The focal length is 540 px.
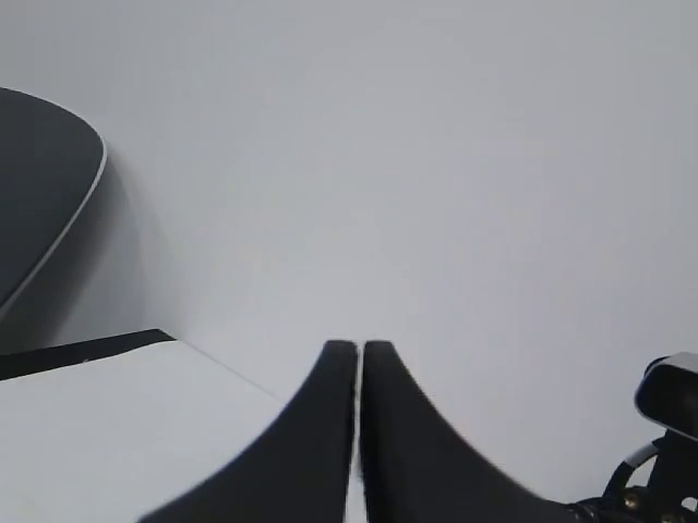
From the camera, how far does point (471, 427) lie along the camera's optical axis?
0.618m

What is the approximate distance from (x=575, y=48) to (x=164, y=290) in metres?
0.633

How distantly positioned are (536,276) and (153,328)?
0.565m

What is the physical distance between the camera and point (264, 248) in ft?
2.407

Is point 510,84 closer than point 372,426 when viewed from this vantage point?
No

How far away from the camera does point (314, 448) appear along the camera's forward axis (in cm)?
7.5

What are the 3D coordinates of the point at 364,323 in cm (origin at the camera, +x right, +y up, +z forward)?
(1.9, -10.6, 67.1)

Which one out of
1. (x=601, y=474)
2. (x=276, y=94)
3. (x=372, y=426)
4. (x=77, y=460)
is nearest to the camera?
(x=372, y=426)

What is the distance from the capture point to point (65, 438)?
50.6cm

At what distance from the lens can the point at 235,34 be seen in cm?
74.3

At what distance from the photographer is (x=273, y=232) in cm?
72.6

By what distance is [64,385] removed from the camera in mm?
585

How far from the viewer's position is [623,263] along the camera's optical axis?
0.540 meters

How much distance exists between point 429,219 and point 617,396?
26.6 cm

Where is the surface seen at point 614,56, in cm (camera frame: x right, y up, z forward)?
(25.9, 17.8, 53.2)

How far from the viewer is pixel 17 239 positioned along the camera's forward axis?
0.769 m

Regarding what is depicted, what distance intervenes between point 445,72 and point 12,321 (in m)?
0.843

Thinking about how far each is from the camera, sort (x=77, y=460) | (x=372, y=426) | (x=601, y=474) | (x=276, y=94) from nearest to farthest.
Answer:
(x=372, y=426) → (x=77, y=460) → (x=601, y=474) → (x=276, y=94)

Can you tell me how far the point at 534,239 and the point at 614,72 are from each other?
0.180 metres

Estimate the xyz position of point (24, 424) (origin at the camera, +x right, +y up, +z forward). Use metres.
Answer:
(-0.302, -0.173, 0.505)

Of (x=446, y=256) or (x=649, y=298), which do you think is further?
(x=446, y=256)

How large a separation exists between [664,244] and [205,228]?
1.873ft

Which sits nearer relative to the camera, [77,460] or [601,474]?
[77,460]
